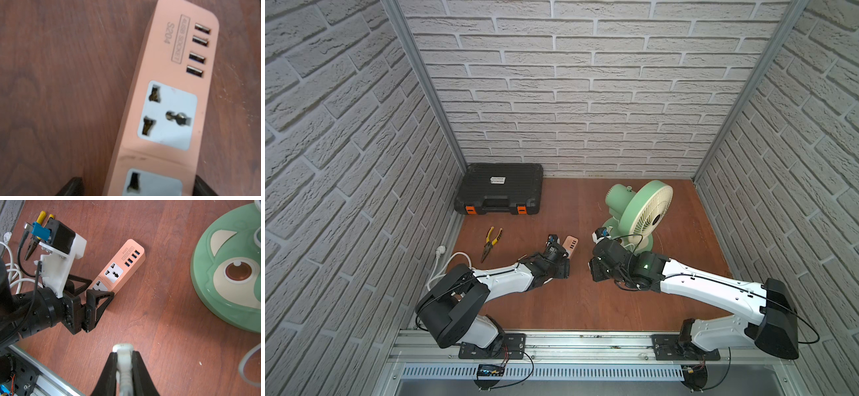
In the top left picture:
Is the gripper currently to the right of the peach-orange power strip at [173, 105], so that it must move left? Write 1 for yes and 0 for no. 0
